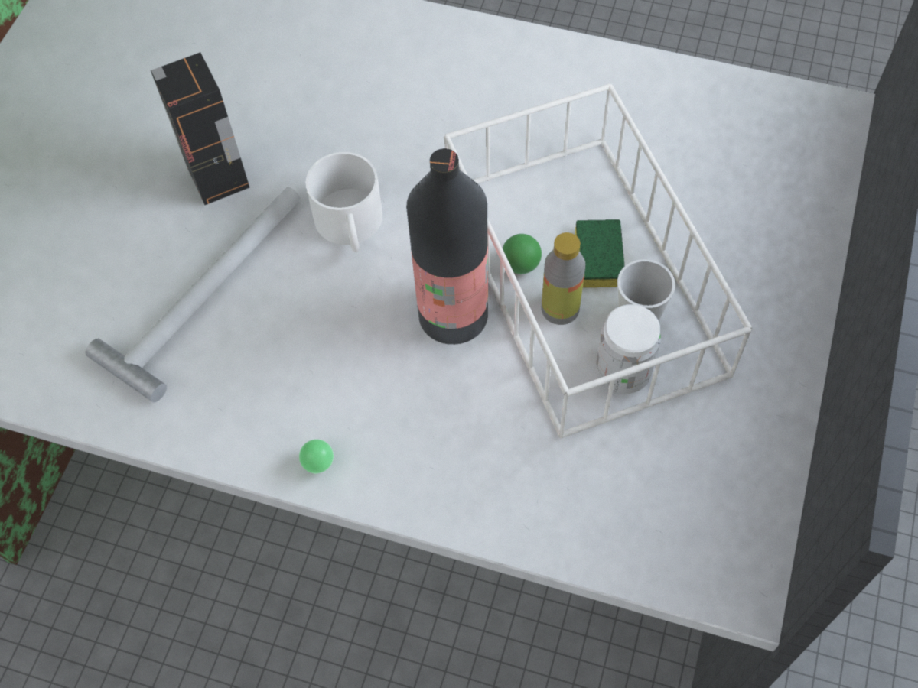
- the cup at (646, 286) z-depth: 1.41 m.
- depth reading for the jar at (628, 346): 1.29 m.
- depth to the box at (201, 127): 1.41 m.
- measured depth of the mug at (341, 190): 1.53 m.
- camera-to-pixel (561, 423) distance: 1.32 m.
